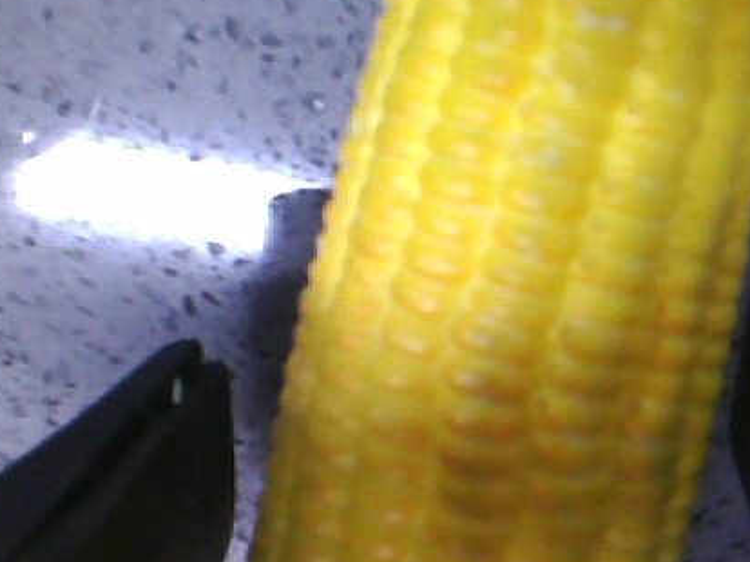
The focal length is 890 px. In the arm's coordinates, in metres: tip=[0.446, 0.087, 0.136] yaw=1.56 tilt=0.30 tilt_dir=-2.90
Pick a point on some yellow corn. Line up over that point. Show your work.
Yellow corn: at (524, 292)
Going straight down, the gripper lands at: (482, 399)
Gap right in the picture ≈ 0.007 m
Gap up in the picture ≈ 0.020 m
Picture right, in the arm's axes = (cos(yaw), sin(yaw)) = (cos(1.56), sin(1.56)) = (0.011, 1.000)
Picture up, in the arm's axes = (-sin(yaw), cos(yaw)) = (-1.000, 0.011)
Move = gap right * picture right + gap up * picture up = 0.007 * (0.011, 1.000) + 0.020 * (-1.000, 0.011) = (-0.020, 0.007) m
New position = tip + move = (0.446, 0.087) + (-0.020, 0.007) = (0.426, 0.094) m
Distance to move = sqrt((-0.020)^2 + 0.007^2) = 0.021 m
Lined up to begin with (within 0.02 m)? 0.021 >= 0.02, so no
